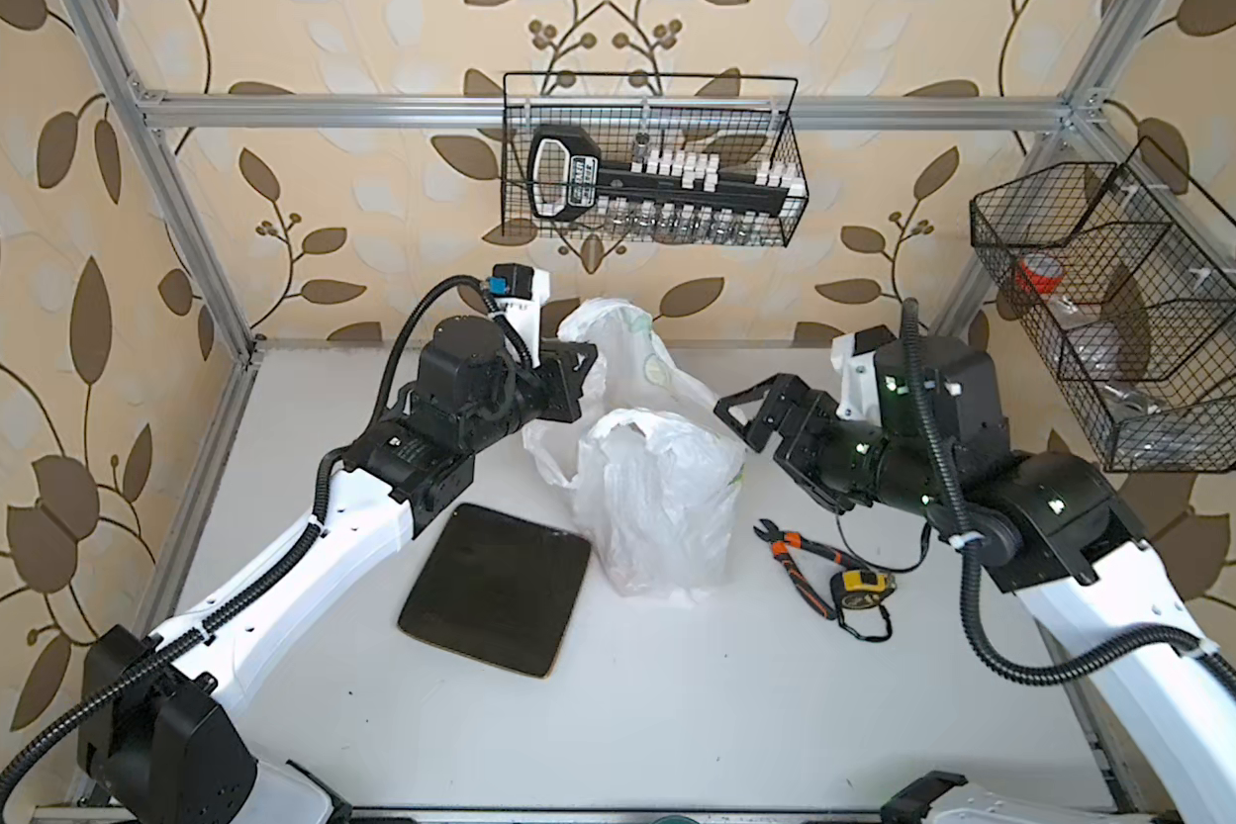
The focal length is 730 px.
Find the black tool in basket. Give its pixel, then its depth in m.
(566, 179), 0.863 m
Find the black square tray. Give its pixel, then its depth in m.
(504, 589), 0.932 m
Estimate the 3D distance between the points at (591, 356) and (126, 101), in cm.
69.1
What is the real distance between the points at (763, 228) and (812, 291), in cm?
34.8
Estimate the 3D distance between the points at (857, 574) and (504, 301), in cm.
56.0
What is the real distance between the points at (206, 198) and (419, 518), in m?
0.764
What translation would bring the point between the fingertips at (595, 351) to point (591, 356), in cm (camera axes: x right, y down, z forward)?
-0.5, 0.6, -1.1
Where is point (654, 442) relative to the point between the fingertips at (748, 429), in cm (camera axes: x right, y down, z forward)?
-8.6, 1.2, 0.3
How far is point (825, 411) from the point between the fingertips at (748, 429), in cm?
10.6
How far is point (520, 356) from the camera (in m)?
0.623
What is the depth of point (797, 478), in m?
0.602
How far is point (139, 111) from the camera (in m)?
0.933
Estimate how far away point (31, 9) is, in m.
0.796
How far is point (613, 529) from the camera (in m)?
0.838
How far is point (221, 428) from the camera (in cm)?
118.8
